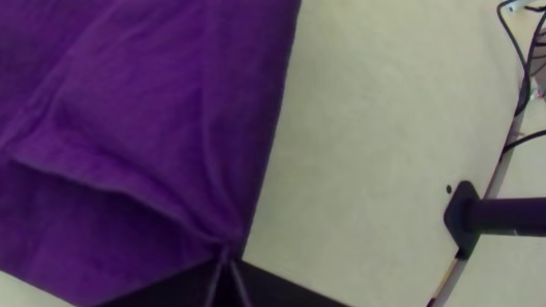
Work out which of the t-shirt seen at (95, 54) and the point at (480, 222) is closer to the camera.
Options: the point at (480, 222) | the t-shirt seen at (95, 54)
the t-shirt seen at (95, 54)
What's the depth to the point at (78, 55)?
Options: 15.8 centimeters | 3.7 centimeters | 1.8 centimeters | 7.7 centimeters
15.8 centimeters
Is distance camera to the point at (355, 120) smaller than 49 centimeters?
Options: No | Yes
Yes
